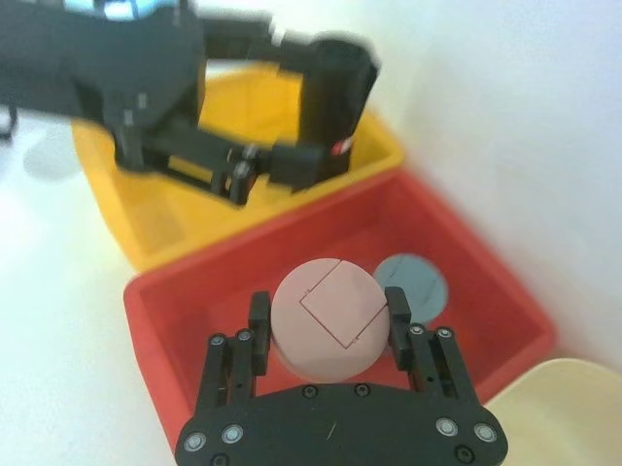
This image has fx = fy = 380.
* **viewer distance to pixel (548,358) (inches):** 10.4
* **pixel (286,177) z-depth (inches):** 5.9
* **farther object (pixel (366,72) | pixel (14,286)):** pixel (14,286)
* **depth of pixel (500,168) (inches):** 10.9
